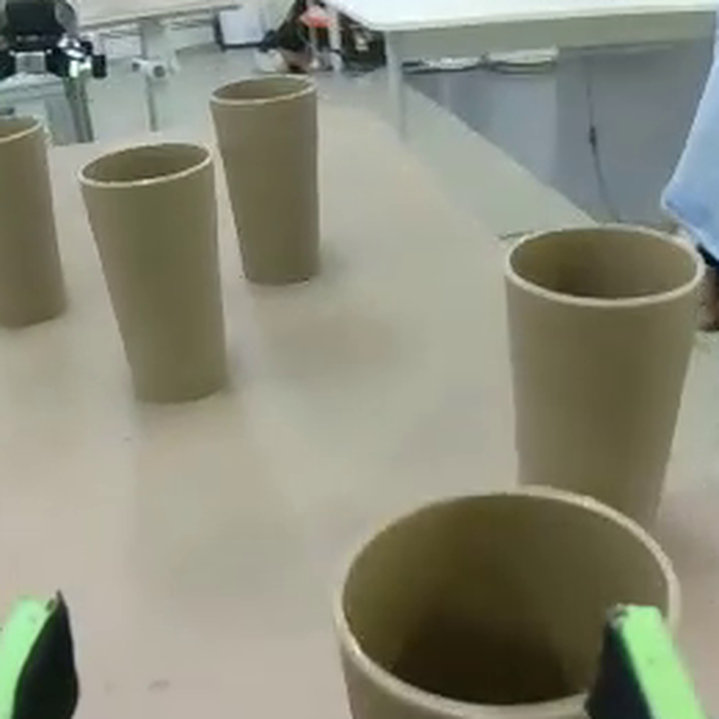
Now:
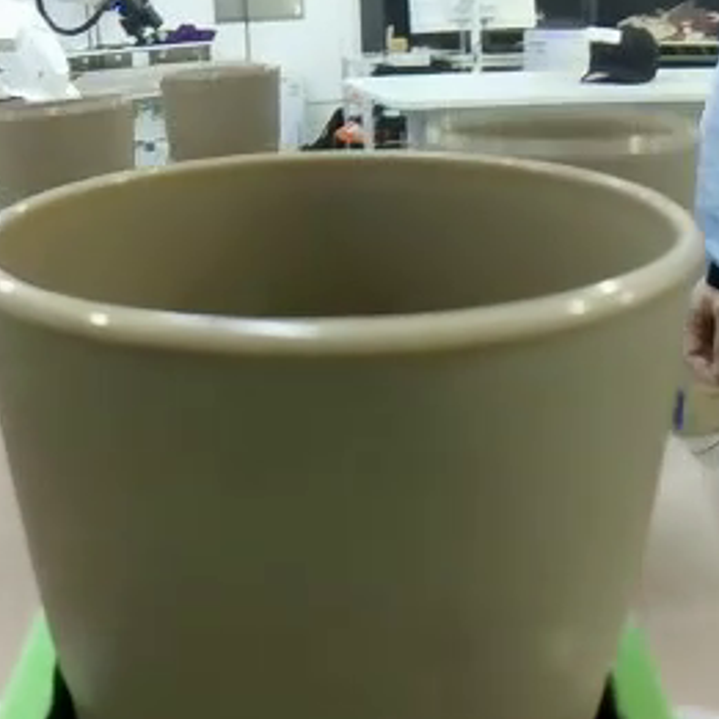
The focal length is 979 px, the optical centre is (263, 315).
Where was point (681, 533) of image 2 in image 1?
[683, 507]
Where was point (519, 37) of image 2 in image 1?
out of view
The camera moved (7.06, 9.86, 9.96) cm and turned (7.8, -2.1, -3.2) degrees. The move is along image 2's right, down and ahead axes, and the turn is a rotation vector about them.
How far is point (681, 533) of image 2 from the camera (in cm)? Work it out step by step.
In image 1: (683, 507)
Lens distortion: too large to triangulate
Depth by eye ≈ 35.7 cm
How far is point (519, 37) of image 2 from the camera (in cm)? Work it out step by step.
In image 1: out of view, so can't triangulate
Depth by eye ≈ 522.5 cm
